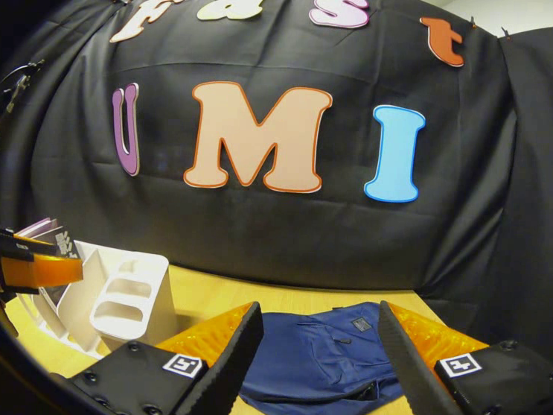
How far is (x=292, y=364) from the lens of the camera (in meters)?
0.324

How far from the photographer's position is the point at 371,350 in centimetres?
33.2

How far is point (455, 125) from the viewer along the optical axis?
556 mm

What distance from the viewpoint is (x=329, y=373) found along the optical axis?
296 millimetres

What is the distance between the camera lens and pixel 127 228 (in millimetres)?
674

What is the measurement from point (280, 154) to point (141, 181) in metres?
0.422

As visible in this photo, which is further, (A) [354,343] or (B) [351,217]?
(B) [351,217]

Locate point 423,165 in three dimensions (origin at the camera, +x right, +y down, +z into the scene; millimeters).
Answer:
(423, -139, 584)

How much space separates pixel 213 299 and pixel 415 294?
2.064 feet

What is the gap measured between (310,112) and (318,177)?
0.196 m

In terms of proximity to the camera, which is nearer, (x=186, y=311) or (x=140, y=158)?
(x=186, y=311)

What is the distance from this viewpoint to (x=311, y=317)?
17.62 inches

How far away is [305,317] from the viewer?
1.468ft

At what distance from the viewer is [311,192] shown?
0.611m

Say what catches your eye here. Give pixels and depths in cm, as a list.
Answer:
- navy schoolbag (323, 368): 30.9 cm

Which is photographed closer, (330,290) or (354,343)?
(354,343)

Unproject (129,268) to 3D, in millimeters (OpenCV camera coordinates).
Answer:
(-293, 132, 386)

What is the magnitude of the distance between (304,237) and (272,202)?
0.452 feet
